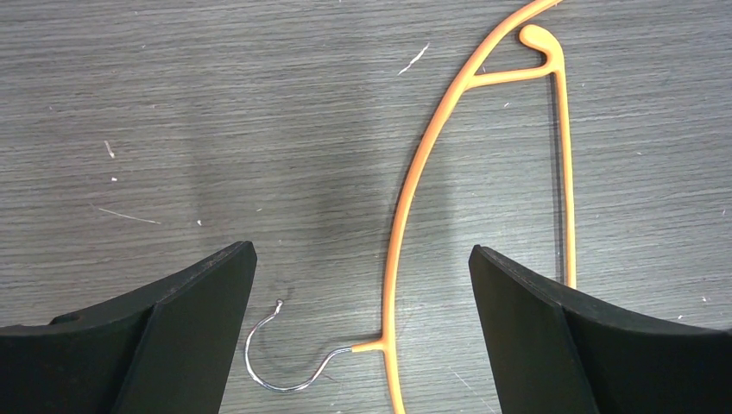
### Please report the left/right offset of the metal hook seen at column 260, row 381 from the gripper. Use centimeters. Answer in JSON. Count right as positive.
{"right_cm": -5.8}

